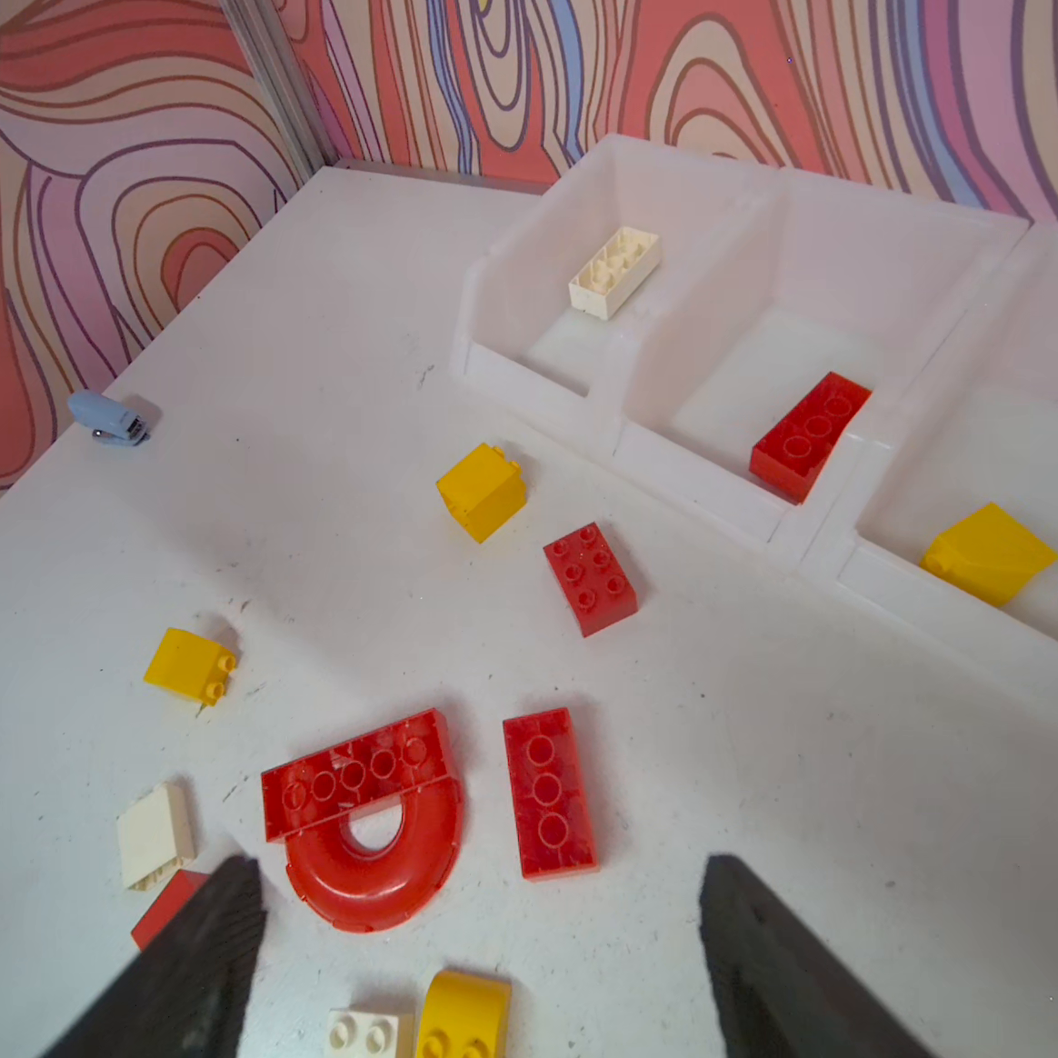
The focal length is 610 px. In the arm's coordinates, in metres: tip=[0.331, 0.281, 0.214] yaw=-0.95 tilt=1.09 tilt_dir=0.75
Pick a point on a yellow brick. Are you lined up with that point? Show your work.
Yellow brick: at (989, 553)
Going straight down, the gripper lands at: (596, 962)
Offset right in the picture ≈ 0.184 m
Offset up in the picture ≈ 0.135 m
Picture right, in the arm's axes = (cos(yaw), sin(yaw)) = (cos(-0.95), sin(-0.95)) = (0.582, -0.813)
Picture up, in the arm's axes = (-sin(yaw), cos(yaw)) = (0.813, 0.582)
Move = offset right × picture right + offset up × picture up = 0.184 × (0.582, -0.813) + 0.135 × (0.813, 0.582) = (0.217, -0.071) m
Goal = tip + move = (0.331, 0.281) + (0.217, -0.071) = (0.548, 0.210) m
Distance to move = √(0.217² + (-0.071)²) = 0.228 m
Lined up (within 0.02 m)? 0.228 ≥ 0.02, so no
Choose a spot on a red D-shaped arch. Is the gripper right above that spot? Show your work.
Red D-shaped arch: at (371, 885)
Going straight down, the gripper lands at: (596, 962)
Offset right in the picture ≈ -0.100 m
Offset up in the picture ≈ 0.029 m
Picture right, in the arm's axes = (cos(yaw), sin(yaw)) = (cos(-0.95), sin(-0.95)) = (0.582, -0.813)
Picture up, in the arm's axes = (-sin(yaw), cos(yaw)) = (0.813, 0.582)
Move = offset right × picture right + offset up × picture up = -0.100 × (0.582, -0.813) + 0.029 × (0.813, 0.582) = (-0.035, 0.098) m
Goal = tip + move = (0.331, 0.281) + (-0.035, 0.098) = (0.296, 0.379) m
Distance to move = √((-0.035)² + 0.098²) = 0.104 m
Lined up (within 0.02 m)? 0.104 ≥ 0.02, so no
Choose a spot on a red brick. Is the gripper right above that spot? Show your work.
Red brick: at (809, 437)
Going straight down, the gripper lands at: (596, 962)
Offset right in the picture ≈ 0.137 m
Offset up in the picture ≈ 0.217 m
Picture right, in the arm's axes = (cos(yaw), sin(yaw)) = (cos(-0.95), sin(-0.95)) = (0.582, -0.813)
Picture up, in the arm's axes = (-sin(yaw), cos(yaw)) = (0.813, 0.582)
Move = offset right × picture right + offset up × picture up = 0.137 × (0.582, -0.813) + 0.217 × (0.813, 0.582) = (0.256, 0.015) m
Goal = tip + move = (0.331, 0.281) + (0.256, 0.015) = (0.587, 0.296) m
Distance to move = √(0.256² + 0.015²) = 0.256 m
Lined up (within 0.02 m)? 0.256 ≥ 0.02, so no
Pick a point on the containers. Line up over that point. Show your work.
Containers: at (672, 463)
Going straight down, the gripper lands at: (596, 962)
Offset right in the picture ≈ 0.065 m
Offset up in the picture ≈ 0.202 m
Picture right, in the arm's axes = (cos(yaw), sin(yaw)) = (cos(-0.95), sin(-0.95)) = (0.582, -0.813)
Picture up, in the arm's axes = (-sin(yaw), cos(yaw)) = (0.813, 0.582)
Move = offset right × picture right + offset up × picture up = 0.065 × (0.582, -0.813) + 0.202 × (0.813, 0.582) = (0.202, 0.065) m
Goal = tip + move = (0.331, 0.281) + (0.202, 0.065) = (0.533, 0.346) m
Distance to move = √(0.202² + 0.065²) = 0.212 m
Lined up before moving (within 0.02 m)? 0.212 ≥ 0.02, so no
